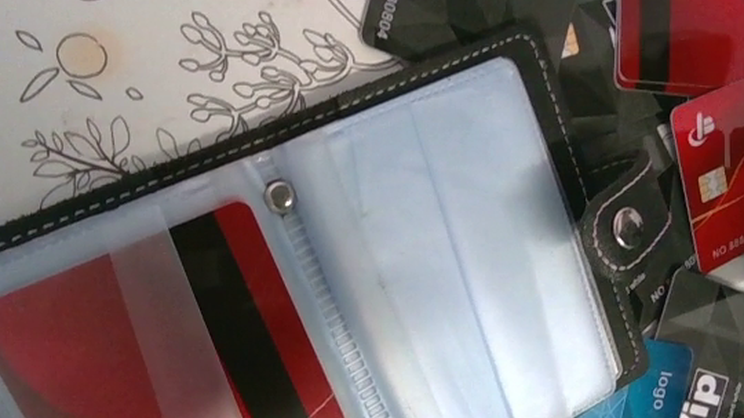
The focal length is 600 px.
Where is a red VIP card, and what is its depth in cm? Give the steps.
Pixel: (719, 122)
Edges: (719, 88), (719, 265)
Size in pixels = 265 - 88 = 177 px
Physical size: about 5.4 cm
Distance from the camera = focal length * physical size / size in pixels = 600 * 5.4 / 177 = 18.3 cm
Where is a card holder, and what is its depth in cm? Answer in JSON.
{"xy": [375, 218], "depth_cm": 13.7}
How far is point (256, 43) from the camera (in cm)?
13.3
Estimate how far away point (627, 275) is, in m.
0.175
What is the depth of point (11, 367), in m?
0.109
